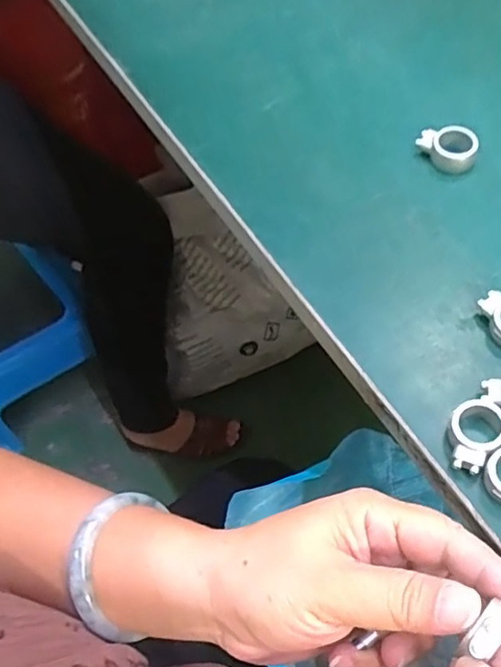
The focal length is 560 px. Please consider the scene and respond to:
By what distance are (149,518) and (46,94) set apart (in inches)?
27.32

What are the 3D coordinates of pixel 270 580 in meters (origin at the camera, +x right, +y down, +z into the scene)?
(0.006, 0.088, 0.185)

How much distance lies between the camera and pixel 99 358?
104.5 cm

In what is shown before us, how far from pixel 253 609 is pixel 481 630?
0.263ft

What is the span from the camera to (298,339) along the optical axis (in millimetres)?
1086

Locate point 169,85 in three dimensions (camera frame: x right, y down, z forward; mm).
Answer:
(-43, -140, 425)

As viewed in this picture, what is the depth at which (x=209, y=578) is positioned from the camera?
0.20 m

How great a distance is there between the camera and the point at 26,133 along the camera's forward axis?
73.1 centimetres

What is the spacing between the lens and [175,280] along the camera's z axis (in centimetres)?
90.7

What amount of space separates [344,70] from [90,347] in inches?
28.73

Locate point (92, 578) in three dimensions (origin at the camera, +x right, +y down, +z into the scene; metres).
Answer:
(-0.066, 0.104, 0.230)

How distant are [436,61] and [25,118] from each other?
0.47m

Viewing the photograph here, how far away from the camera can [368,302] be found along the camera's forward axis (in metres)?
0.30

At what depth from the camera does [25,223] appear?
0.82 metres

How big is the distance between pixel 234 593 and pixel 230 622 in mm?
14

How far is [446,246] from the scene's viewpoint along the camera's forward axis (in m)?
0.31

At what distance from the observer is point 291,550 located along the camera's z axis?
7.54 inches
